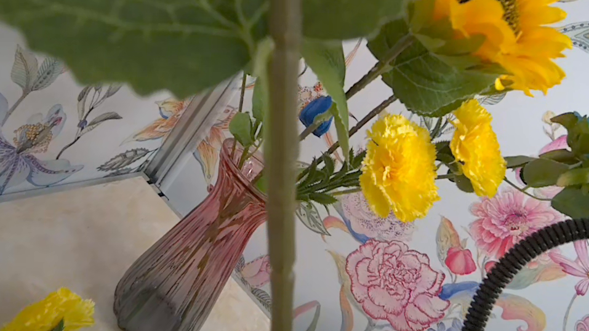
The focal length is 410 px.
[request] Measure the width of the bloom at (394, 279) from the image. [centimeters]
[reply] approx. 13.1 centimeters
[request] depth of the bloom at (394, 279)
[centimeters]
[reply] approx. 66.2 centimeters
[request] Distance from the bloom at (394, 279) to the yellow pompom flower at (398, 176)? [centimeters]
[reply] approx. 43.0 centimeters
